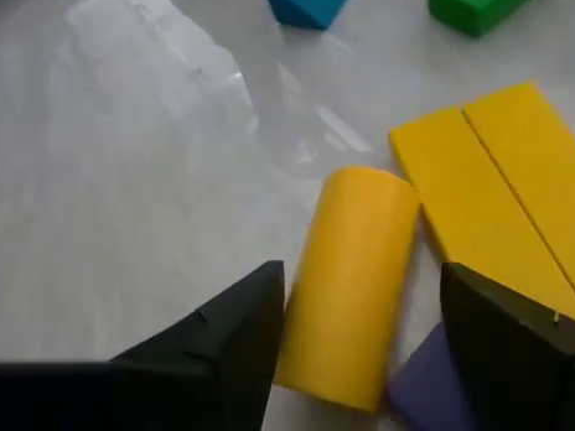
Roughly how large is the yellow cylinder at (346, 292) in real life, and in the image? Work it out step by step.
Actual span ≈ 5.9 cm
Opposite edges: (324, 398), (373, 169)
Apparent span = √((373 - 324)² + (398 - 169)²) = 234 px
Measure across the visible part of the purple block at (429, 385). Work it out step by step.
Actual span ≈ 1.7 cm
Opposite edges: (389, 399), (457, 377)
Apparent span = √((457 - 389)² + (399 - 377)²) = 71 px
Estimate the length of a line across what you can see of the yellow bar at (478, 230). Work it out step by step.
Actual span ≈ 2.5 cm
Opposite edges: (443, 253), (519, 205)
Apparent span = √((519 - 443)² + (253 - 205)²) = 90 px
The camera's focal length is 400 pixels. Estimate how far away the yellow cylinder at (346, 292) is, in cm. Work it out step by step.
Depth = focal length · actual span / apparent span = 400 · 5.9 / 234 = 10.1 cm
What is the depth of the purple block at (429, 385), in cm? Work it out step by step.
Depth = focal length · actual span / apparent span = 400 · 1.7 / 71 = 9.6 cm
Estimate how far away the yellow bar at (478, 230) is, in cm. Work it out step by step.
Depth = focal length · actual span / apparent span = 400 · 2.5 / 90 = 11.1 cm
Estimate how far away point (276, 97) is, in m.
0.18
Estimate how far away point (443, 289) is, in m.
0.10
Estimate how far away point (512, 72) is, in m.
0.15
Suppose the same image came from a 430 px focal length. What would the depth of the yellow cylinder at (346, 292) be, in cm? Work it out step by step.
Depth = focal length · actual span / apparent span = 430 · 5.9 / 234 = 10.8 cm
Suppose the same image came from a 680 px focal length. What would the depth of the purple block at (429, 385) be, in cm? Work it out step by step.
Depth = focal length · actual span / apparent span = 680 · 1.7 / 71 = 16.3 cm
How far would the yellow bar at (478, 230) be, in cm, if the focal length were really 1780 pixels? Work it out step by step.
Depth = focal length · actual span / apparent span = 1780 · 2.5 / 90 = 49.4 cm
